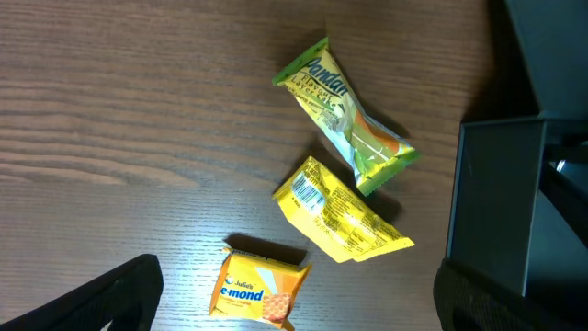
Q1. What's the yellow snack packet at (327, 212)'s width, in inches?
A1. 1.9 inches

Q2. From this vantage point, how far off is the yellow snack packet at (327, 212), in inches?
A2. 9.0 inches

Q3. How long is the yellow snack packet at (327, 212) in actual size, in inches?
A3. 3.8 inches

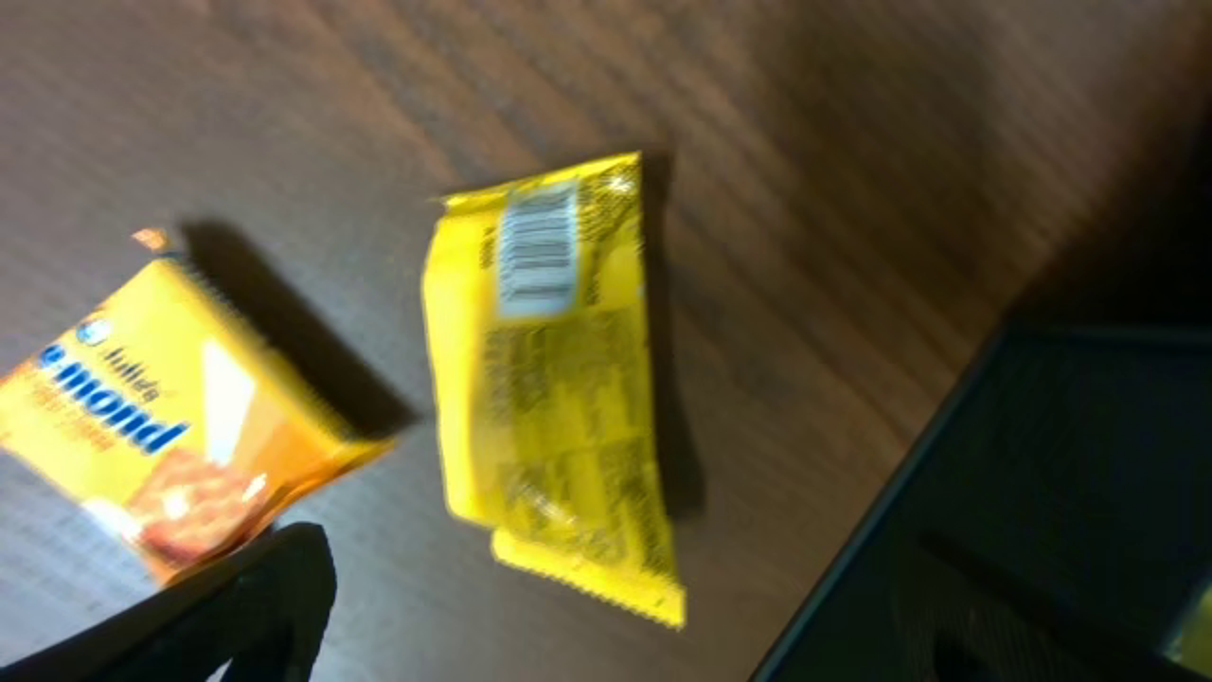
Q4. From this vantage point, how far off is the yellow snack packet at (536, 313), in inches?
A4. 5.3 inches

